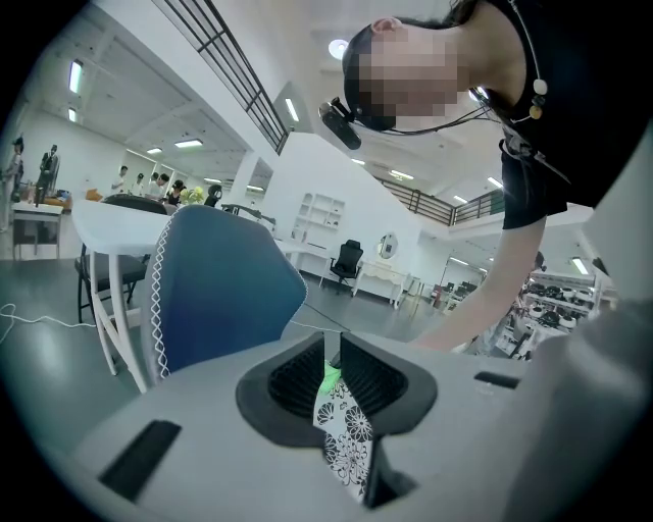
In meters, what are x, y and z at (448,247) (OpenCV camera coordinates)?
(5.410, -0.523, 5.815)

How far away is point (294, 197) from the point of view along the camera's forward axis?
3.330 meters

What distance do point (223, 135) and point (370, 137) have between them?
5478 millimetres

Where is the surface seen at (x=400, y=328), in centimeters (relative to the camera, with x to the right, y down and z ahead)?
(107.3, 103.4, 201.8)

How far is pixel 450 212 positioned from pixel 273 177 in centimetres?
571.5

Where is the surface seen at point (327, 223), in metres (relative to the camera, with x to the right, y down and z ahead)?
(-0.012, -0.766, 3.273)

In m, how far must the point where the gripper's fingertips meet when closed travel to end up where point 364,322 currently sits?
2.040

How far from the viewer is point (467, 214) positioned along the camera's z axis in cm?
378.0

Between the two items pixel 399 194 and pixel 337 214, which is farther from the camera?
pixel 399 194

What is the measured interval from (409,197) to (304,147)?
3.634m

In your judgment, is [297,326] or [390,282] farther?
[390,282]

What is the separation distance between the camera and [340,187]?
324.9cm

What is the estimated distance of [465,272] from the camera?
6250mm

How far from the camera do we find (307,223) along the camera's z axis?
3.301 m

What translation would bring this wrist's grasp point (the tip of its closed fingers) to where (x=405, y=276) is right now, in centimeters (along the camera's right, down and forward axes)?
(157.1, 31.1, 278.4)

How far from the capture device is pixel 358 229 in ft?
10.795

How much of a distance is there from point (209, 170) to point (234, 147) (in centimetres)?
300.8

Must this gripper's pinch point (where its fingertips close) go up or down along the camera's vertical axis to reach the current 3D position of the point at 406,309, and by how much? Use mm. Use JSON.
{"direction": "down", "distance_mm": 1083}

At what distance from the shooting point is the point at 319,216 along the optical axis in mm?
3281

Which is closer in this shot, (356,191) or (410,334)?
(410,334)

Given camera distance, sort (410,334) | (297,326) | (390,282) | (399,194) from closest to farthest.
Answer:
(297,326)
(410,334)
(390,282)
(399,194)

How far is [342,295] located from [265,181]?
479.3 centimetres

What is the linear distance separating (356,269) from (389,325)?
1392 millimetres

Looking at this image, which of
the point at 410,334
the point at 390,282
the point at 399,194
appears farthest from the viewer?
the point at 399,194

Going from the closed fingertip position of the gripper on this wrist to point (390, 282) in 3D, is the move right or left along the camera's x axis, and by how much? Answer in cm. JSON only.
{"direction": "right", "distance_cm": 138.0}

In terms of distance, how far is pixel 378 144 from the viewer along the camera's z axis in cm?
547.7

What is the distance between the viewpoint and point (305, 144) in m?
3.336
